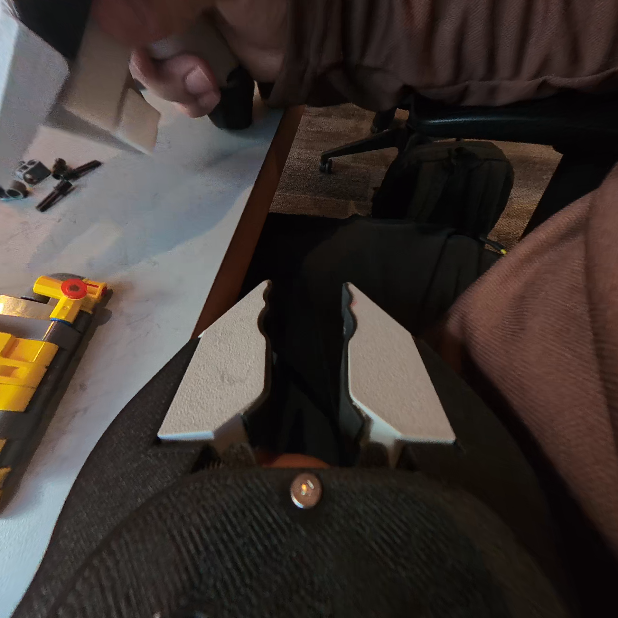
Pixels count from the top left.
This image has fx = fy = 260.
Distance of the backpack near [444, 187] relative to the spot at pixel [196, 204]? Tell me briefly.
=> roughly 59.6 cm
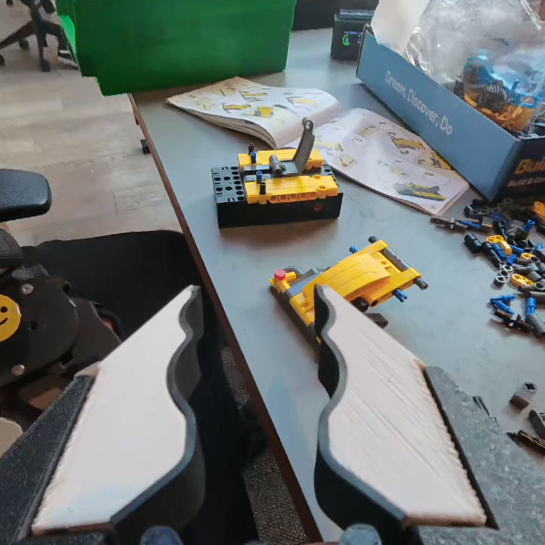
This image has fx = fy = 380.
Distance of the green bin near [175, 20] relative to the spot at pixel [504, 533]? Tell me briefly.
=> roughly 58.7 cm
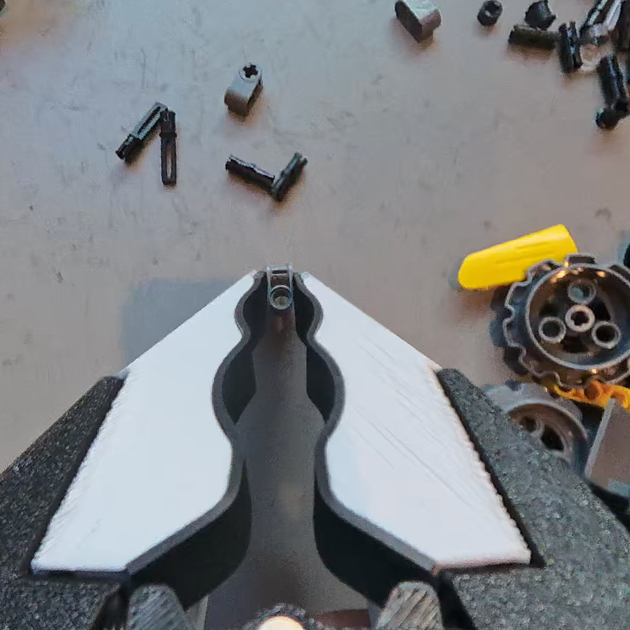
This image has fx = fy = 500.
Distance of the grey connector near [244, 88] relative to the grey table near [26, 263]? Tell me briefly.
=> roughly 8.9 cm
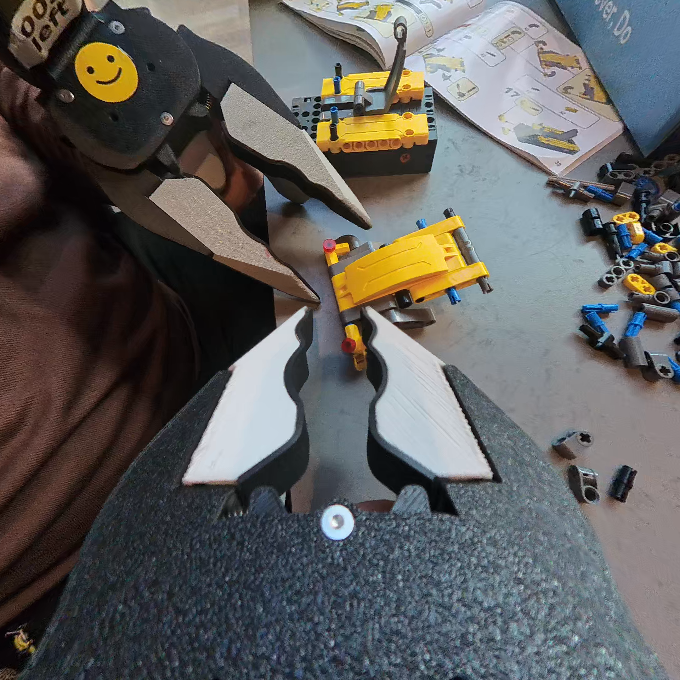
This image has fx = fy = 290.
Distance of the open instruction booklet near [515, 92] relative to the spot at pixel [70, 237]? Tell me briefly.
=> roughly 35.7 cm
